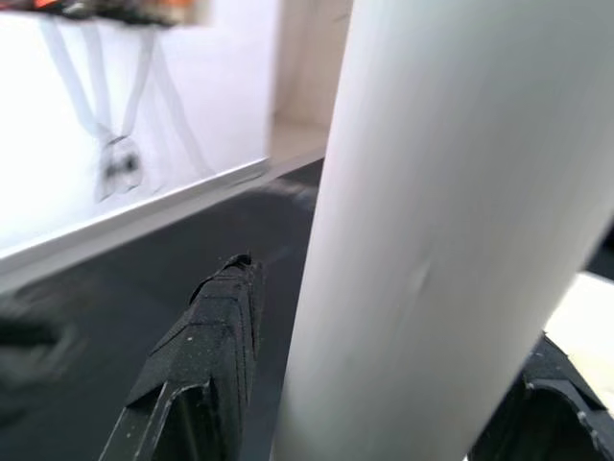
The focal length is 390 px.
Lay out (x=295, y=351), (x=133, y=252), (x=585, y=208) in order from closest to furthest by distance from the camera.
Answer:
(x=585, y=208), (x=295, y=351), (x=133, y=252)

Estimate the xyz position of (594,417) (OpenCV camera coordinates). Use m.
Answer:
(0.043, 0.028, 0.057)

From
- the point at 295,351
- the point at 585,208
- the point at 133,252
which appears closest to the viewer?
the point at 585,208

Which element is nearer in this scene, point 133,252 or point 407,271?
point 407,271

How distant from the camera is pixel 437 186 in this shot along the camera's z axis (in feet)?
0.16

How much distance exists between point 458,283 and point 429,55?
29 millimetres

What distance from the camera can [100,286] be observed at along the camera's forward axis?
391mm

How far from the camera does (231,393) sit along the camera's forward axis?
0.07 metres

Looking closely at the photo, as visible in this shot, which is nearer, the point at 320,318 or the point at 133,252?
the point at 320,318

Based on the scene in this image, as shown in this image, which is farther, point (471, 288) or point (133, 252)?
point (133, 252)

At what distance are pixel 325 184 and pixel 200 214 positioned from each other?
517 mm

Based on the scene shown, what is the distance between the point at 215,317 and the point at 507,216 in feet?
0.17

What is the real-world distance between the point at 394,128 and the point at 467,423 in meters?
0.05

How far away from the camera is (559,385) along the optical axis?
0.06 m

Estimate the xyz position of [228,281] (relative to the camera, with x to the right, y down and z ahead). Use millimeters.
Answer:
(-17, 12, 82)

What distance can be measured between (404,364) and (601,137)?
0.04m

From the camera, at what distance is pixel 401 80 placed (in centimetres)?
4.6

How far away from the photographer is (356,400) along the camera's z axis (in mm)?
61

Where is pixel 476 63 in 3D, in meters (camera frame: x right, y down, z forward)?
(0.019, -0.018, 0.042)

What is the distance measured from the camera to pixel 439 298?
53mm

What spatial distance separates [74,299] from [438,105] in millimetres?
413

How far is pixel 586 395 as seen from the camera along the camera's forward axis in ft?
0.20

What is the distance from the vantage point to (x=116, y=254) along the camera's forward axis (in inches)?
17.34
